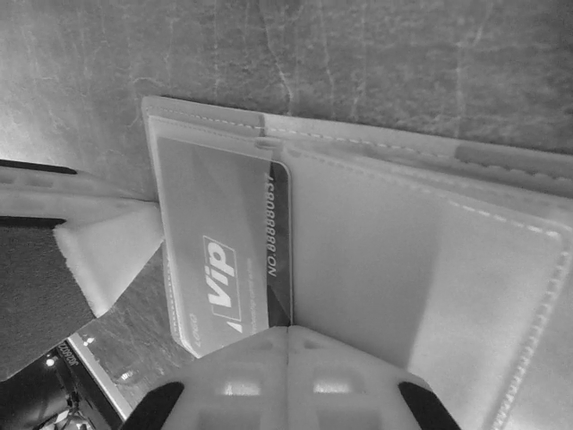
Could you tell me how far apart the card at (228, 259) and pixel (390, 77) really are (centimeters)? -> Roughly 7.0 centimetres
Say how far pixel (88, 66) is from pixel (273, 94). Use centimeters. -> Roughly 10.1 centimetres
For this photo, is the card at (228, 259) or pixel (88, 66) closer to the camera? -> The card at (228, 259)
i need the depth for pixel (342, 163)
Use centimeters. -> Roughly 7.5 centimetres
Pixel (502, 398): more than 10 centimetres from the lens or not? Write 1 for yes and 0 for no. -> 0
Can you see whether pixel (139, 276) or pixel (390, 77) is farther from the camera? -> Pixel (139, 276)
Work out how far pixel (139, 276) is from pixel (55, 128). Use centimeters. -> Roughly 9.2 centimetres
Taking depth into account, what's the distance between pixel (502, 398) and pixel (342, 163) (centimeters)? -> Roughly 5.8 centimetres
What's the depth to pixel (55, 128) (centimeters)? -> Roughly 18.5 centimetres
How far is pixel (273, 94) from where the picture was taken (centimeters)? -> Roughly 8.6 centimetres
